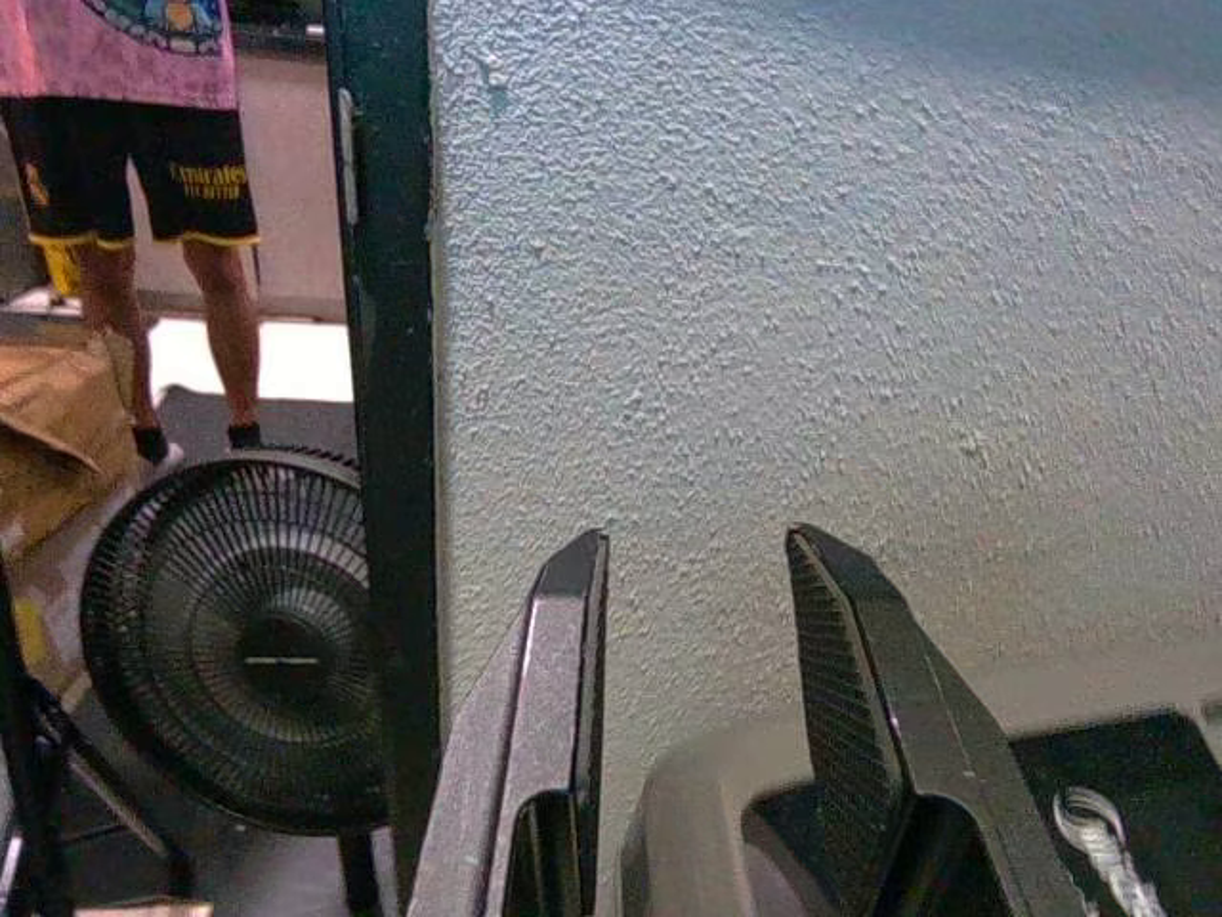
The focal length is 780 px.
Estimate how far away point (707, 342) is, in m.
0.238
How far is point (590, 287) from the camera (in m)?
0.225
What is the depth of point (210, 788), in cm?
63.1
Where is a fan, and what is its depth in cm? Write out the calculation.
Position in the image: (239, 640)
Edge pixels: (211, 461), (244, 817)
Size in the image = √((244 − 211)² + (817 − 461)²) = 358 px
Physical size ≈ 29.5 cm
Depth = focal length × physical size ÷ size in the image = 780 × 29.5 ÷ 358 = 64.3 cm
